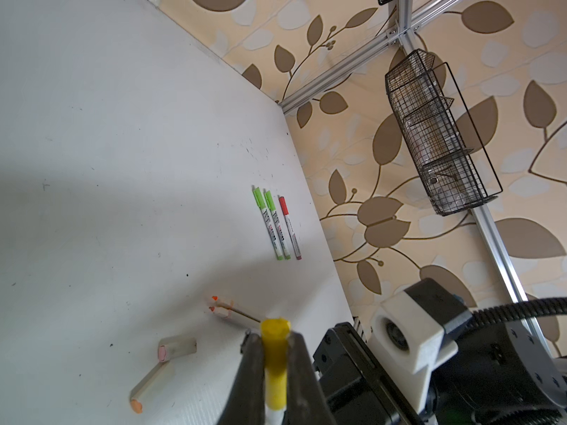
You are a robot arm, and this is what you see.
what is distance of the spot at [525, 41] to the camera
0.601 m
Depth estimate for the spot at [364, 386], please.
0.174 m
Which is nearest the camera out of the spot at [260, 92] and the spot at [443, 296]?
The spot at [443, 296]
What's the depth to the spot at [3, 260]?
0.152 m
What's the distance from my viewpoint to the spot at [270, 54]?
0.626 m
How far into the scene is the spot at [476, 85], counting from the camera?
0.643 m
